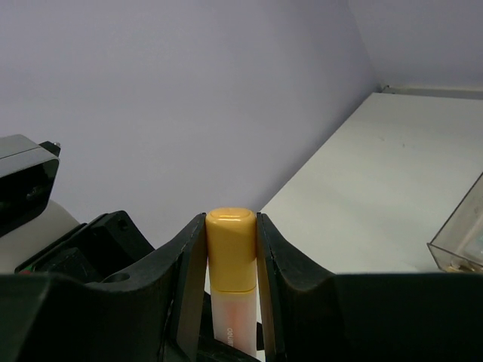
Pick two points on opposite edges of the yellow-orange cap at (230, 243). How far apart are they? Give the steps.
Actual size: about 4.1 cm
Edges: (230, 207), (231, 291)
Size in pixels = sqrt((231 - 230)^2 + (291 - 207)^2) = 84 px
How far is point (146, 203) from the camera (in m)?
0.598
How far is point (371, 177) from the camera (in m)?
0.558
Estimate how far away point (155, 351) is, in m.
0.065
